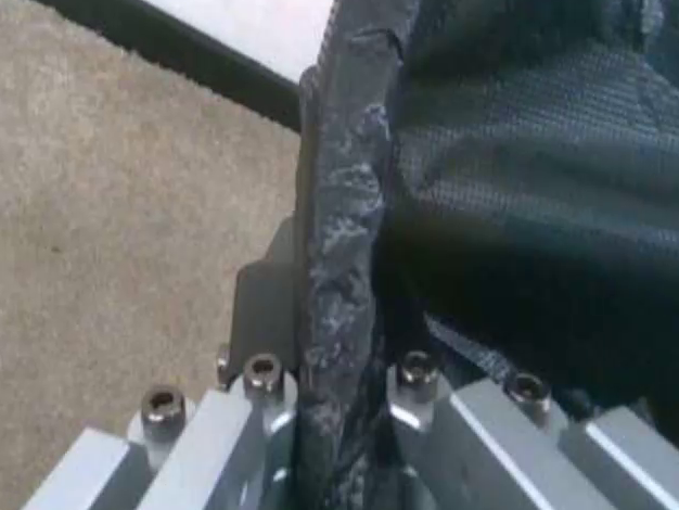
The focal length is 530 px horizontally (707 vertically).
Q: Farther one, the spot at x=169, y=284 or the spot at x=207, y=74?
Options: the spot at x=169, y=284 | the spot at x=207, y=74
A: the spot at x=207, y=74
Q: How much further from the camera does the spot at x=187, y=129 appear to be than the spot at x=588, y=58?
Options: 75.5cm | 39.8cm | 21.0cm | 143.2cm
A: 39.8cm
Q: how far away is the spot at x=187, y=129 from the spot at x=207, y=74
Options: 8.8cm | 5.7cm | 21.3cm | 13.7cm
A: 5.7cm
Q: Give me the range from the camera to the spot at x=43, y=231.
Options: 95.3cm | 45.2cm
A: 45.2cm
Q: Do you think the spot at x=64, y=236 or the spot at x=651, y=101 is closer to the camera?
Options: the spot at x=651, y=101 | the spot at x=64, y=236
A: the spot at x=651, y=101
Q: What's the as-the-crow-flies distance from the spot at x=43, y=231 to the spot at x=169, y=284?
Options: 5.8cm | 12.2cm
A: 12.2cm
